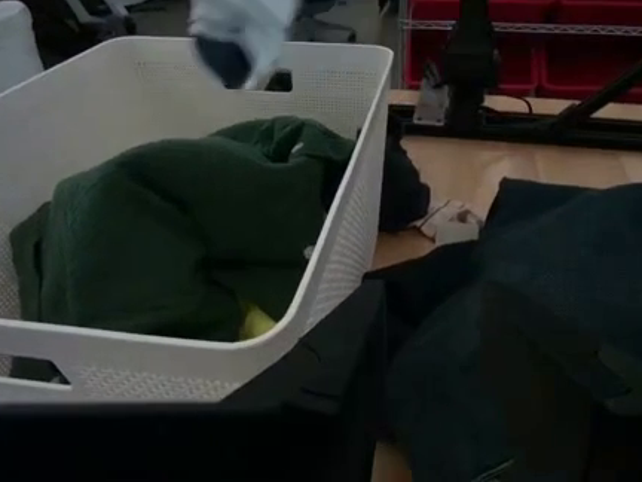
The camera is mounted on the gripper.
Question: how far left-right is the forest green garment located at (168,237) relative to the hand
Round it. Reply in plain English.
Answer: Should be 6 inches to the left.

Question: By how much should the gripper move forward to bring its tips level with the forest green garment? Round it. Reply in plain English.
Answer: Approximately 8 inches.

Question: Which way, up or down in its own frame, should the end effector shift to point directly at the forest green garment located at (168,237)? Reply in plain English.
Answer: Move down.

